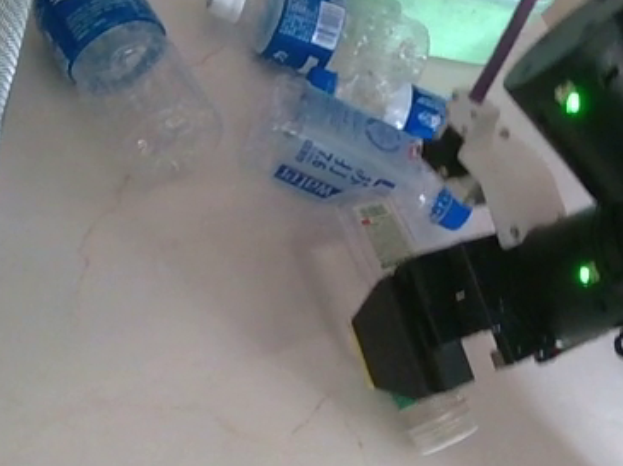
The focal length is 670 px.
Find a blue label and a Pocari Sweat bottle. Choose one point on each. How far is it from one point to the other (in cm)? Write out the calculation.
Blue label: at (308, 31), depth ≈ 46.1 cm
Pocari Sweat bottle: at (99, 26), depth ≈ 36.9 cm
Gap across the image ≈ 11.2 cm
Depth gap = 46.1 − 36.9 = 9.2 cm
Straight-line distance = √(gap across the image² + depth gap²) = √(11.2² + 9.2²) = 14.5 cm
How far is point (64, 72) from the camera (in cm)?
39.0
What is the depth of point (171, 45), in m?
0.39
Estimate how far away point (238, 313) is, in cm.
40.2
